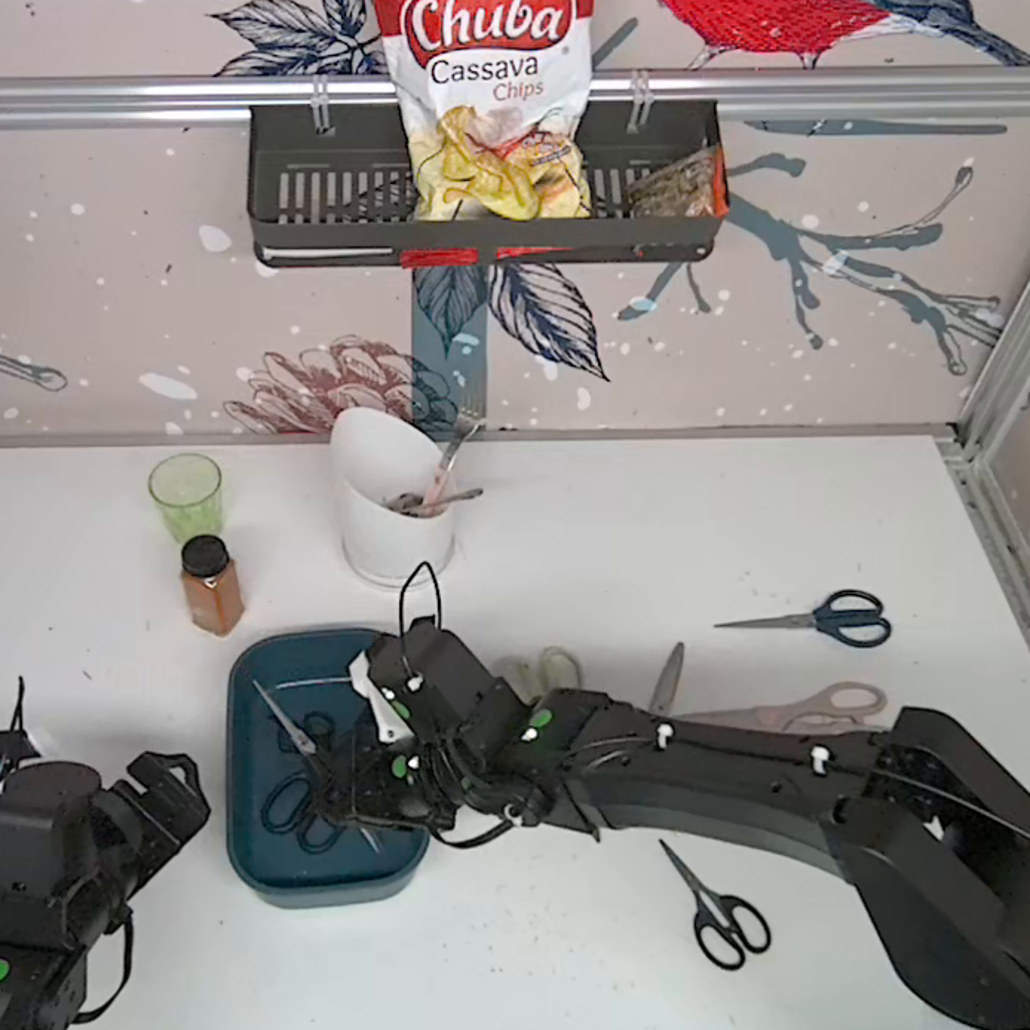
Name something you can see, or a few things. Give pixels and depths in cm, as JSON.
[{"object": "teal storage box", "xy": [282, 687], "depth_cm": 100.6}, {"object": "black scissors", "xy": [324, 809], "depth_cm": 84.5}, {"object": "black scissors with steel blades", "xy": [670, 681], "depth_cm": 102.4}, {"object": "small black scissors", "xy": [322, 803], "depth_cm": 84.6}, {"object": "white utensil holder cup", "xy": [391, 468], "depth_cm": 107.1}, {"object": "pink handled scissors", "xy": [833, 707], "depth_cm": 100.0}]
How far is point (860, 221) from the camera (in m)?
1.097
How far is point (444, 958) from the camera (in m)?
0.863
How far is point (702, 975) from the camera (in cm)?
85.8
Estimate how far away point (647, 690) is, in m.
1.012
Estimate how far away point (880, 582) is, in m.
1.111
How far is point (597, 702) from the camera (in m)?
0.659
